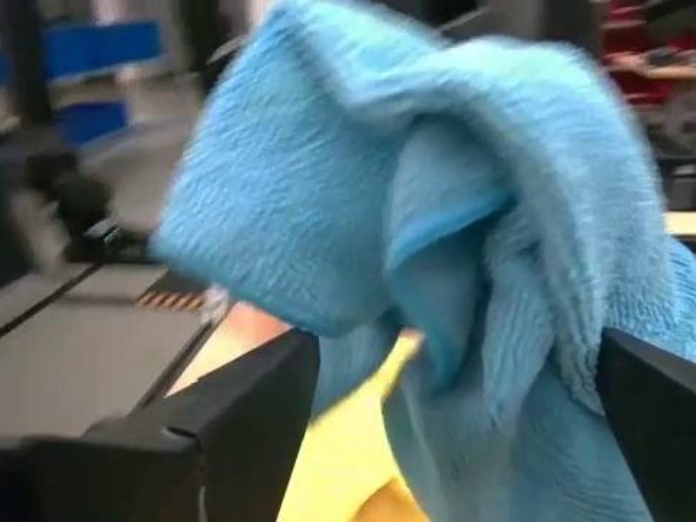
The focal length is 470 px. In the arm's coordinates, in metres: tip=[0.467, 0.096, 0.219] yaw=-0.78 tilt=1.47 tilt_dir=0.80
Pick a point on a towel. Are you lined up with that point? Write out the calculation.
Towel: at (429, 190)
Spot straight below the gripper: (464, 342)
Offset right in the image ≈ -0.005 m
Offset up in the image ≈ -0.002 m
Image right, in the arm's axes = (cos(yaw), sin(yaw)) = (cos(-0.78), sin(-0.78)) = (0.711, -0.703)
Image up, in the arm's axes = (-sin(yaw), cos(yaw)) = (0.703, 0.711)
Move = offset right × image right + offset up × image up = -0.005 × (0.711, -0.703) + (-0.002) × (0.703, 0.711) = (-0.005, 0.002) m
Target = tip + move = (0.467, 0.096) + (-0.005, 0.002) = (0.462, 0.098) m
Distance to move = √((-0.005)² + 0.002²) = 0.005 m
Lined up (within 0.02 m)? 0.005 < 0.02, so yes
